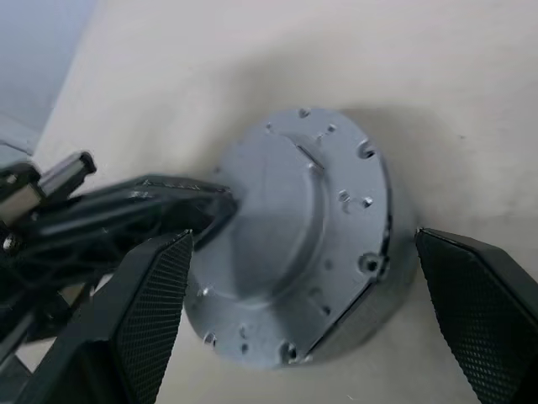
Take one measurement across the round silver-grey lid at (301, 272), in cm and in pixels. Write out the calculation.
Actual span ≈ 8.2 cm
Edges: (288, 364), (326, 109)
Apparent span = √((326 − 288)² + (364 − 109)²) = 258 px
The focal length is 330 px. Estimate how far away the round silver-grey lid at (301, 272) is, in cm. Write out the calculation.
Depth = focal length × actual span ÷ apparent span = 330 × 8.2 ÷ 258 = 10.5 cm
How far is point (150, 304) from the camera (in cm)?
6.8
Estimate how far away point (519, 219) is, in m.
0.10
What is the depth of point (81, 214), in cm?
11.4
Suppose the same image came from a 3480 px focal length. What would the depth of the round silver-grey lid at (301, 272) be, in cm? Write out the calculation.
Depth = focal length × actual span ÷ apparent span = 3480 × 8.2 ÷ 258 = 110.6 cm
